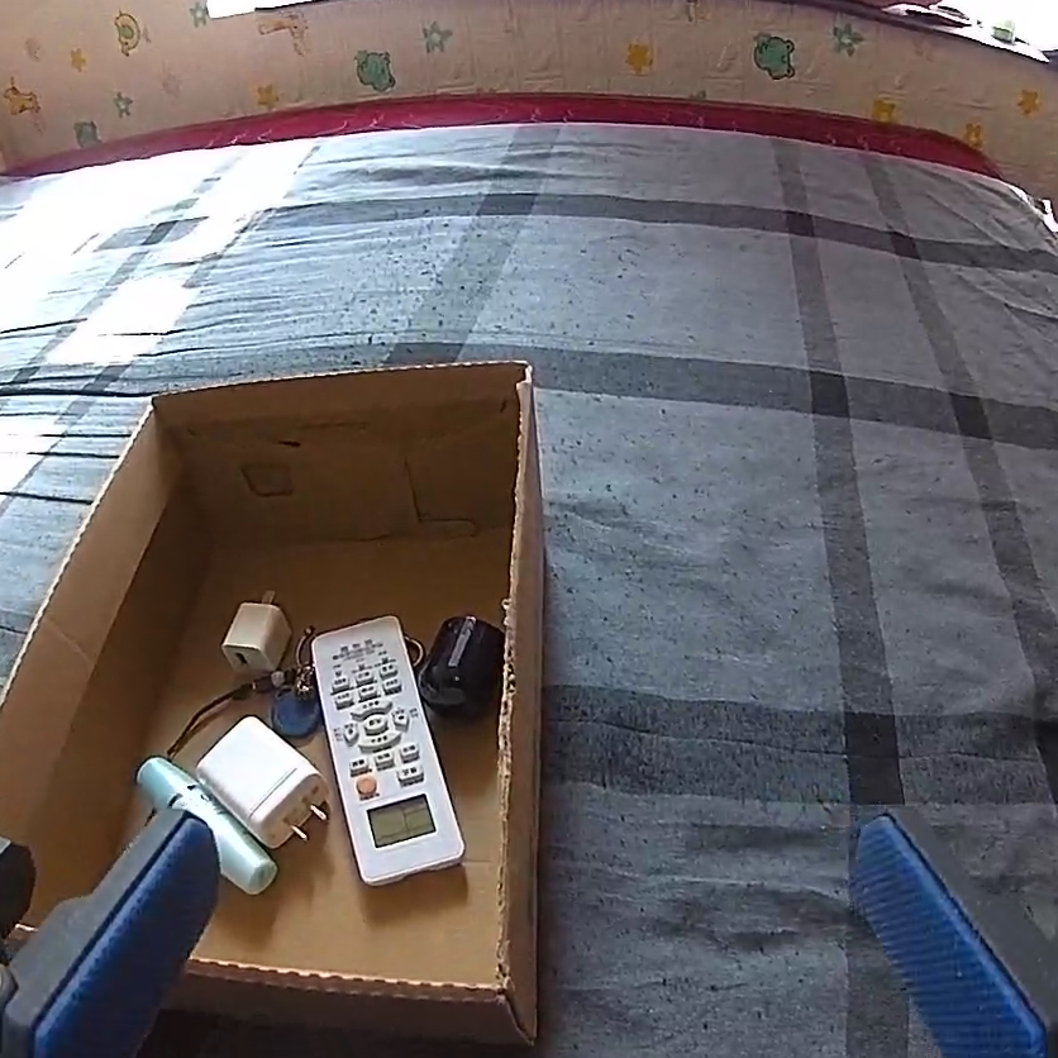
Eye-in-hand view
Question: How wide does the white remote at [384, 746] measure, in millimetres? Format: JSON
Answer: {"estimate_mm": 48}

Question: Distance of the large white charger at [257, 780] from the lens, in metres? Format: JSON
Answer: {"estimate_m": 0.328}

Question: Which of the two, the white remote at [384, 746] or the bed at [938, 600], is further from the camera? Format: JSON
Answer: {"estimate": "bed"}

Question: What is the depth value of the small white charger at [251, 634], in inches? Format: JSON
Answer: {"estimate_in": 15.1}

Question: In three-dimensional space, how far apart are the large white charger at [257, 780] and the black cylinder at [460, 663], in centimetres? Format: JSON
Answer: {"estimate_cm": 10.8}

